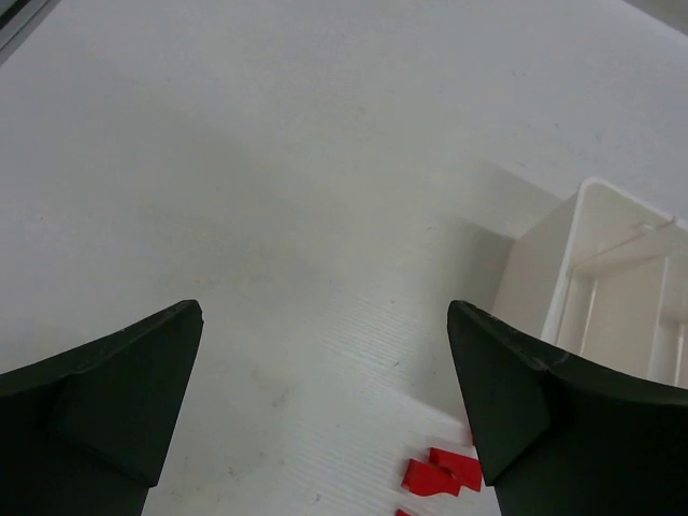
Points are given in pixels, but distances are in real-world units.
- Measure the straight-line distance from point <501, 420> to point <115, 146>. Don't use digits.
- thirty-one centimetres
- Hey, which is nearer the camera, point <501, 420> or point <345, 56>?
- point <501, 420>
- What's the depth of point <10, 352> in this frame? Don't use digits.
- twenty-five centimetres
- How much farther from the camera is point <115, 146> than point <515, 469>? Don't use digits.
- twenty centimetres
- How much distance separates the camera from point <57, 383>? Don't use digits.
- eight centimetres
